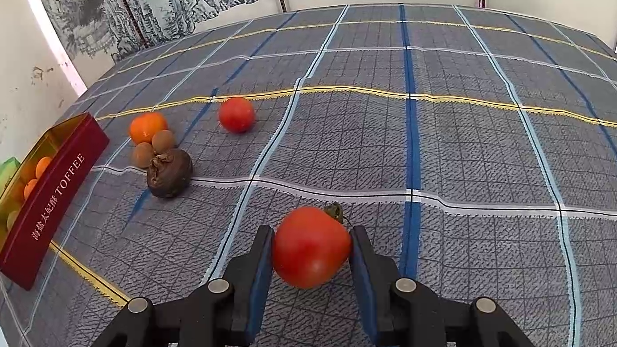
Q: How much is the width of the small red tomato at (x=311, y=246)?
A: 0.030 m
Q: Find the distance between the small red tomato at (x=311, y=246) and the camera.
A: 0.101 m
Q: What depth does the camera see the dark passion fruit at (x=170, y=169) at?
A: 0.186 m
